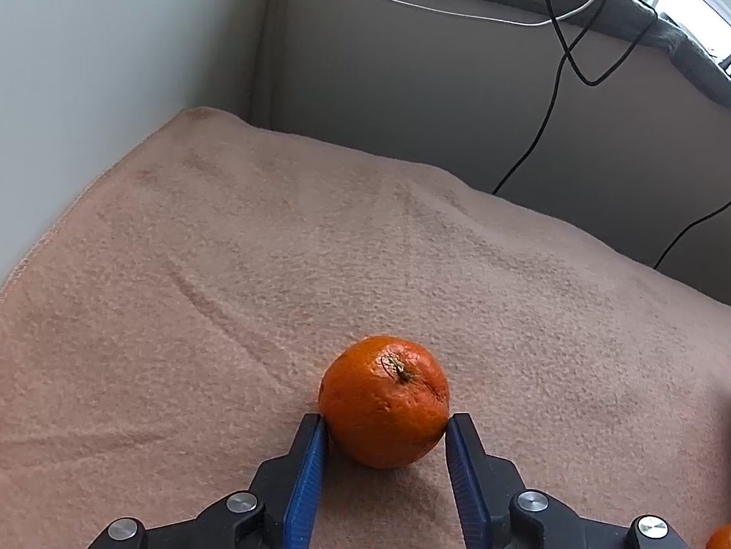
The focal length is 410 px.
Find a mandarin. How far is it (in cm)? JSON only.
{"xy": [383, 402], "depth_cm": 10.9}
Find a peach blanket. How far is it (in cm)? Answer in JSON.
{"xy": [197, 276], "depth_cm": 14.9}
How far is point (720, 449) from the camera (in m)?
0.177
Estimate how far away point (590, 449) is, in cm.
15.4
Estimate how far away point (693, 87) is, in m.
0.275
